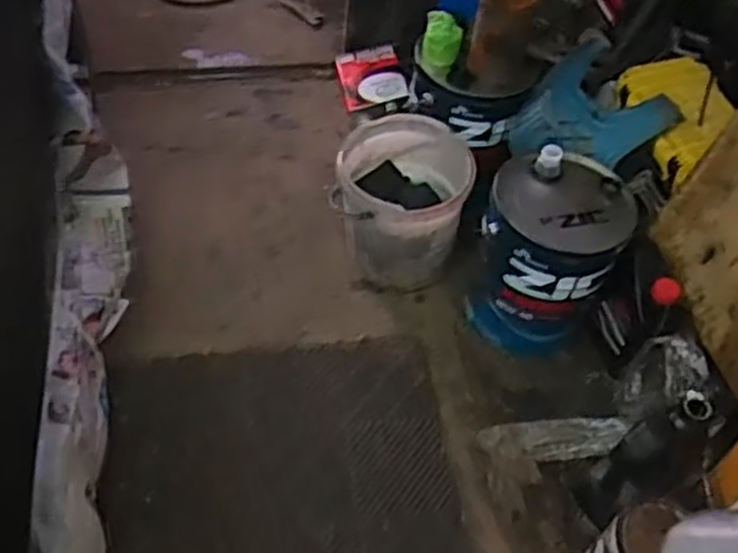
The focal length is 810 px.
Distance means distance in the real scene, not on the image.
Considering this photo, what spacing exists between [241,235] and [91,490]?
0.821m

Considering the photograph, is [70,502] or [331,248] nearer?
[70,502]

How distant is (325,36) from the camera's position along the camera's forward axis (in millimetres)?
2601

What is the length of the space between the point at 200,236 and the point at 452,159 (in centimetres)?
66.1

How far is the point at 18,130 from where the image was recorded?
117.4 centimetres

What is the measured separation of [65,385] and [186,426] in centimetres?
41.8

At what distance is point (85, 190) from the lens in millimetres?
1529

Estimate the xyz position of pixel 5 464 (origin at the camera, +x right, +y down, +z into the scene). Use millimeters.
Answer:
(-461, 239, 1027)

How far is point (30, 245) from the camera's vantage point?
1.187 metres

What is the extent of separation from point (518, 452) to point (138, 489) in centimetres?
76.4

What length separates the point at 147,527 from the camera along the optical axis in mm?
1521

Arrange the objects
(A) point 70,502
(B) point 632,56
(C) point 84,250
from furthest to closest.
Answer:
1. (B) point 632,56
2. (C) point 84,250
3. (A) point 70,502

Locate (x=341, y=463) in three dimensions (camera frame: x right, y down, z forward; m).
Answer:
(-0.055, 0.367, 1.590)

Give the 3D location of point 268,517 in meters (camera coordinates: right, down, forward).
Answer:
(-0.192, 0.457, 1.538)

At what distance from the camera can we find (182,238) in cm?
202.8

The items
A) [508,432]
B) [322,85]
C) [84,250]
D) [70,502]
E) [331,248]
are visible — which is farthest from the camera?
[322,85]

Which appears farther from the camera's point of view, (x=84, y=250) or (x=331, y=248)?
(x=331, y=248)

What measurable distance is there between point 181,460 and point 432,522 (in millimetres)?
507

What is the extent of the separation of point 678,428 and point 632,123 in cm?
78.4

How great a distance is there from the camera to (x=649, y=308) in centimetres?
166.6

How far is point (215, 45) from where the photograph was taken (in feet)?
8.005

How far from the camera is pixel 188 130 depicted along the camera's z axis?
2.264m

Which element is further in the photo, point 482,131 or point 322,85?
point 322,85
